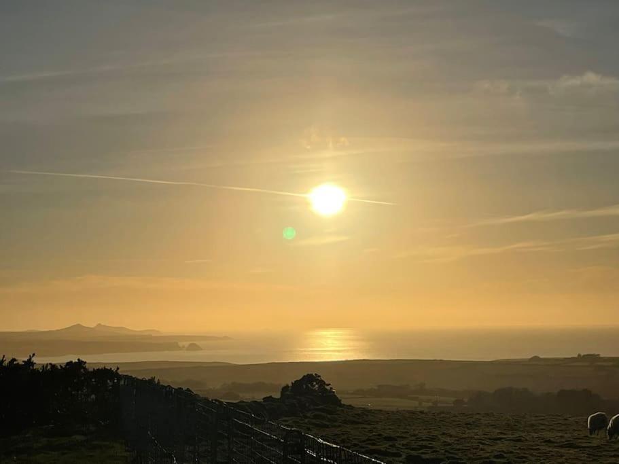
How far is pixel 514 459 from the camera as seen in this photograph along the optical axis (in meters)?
26.6

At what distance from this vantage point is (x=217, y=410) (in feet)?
60.3

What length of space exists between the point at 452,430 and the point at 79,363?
76.7 ft

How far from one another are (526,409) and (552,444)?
125ft

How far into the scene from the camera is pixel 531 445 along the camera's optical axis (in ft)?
101

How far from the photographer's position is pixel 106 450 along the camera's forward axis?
30.0 meters

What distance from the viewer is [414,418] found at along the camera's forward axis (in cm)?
4219

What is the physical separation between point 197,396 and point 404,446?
11658 mm

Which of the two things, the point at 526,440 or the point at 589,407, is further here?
the point at 589,407

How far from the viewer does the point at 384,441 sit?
31547 millimetres

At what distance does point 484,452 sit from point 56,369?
26.2 m

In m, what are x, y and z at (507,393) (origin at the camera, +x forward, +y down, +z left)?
(75.25, 18.79, -23.05)

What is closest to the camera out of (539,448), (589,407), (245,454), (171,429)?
(245,454)

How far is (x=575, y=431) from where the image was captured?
35.9 m

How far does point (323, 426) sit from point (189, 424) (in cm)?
1571

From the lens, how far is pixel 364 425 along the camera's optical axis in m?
37.9

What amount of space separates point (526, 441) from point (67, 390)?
26.3 meters

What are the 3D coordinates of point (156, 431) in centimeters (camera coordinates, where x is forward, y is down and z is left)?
(2572, 790, 607)

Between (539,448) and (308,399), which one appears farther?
(308,399)

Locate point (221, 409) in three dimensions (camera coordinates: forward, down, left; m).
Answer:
(18.23, 4.99, 2.47)

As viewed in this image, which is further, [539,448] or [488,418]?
[488,418]

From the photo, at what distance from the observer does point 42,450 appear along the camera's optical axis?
97.7ft

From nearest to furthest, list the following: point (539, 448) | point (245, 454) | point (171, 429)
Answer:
1. point (245, 454)
2. point (171, 429)
3. point (539, 448)
